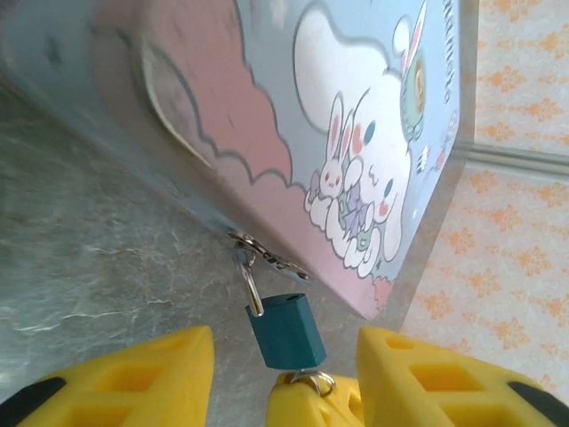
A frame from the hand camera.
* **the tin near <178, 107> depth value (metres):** 0.05
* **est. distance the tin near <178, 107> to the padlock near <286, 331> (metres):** 0.09
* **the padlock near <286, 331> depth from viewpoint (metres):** 0.12
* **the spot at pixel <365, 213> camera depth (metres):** 0.13
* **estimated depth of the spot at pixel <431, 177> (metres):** 0.19
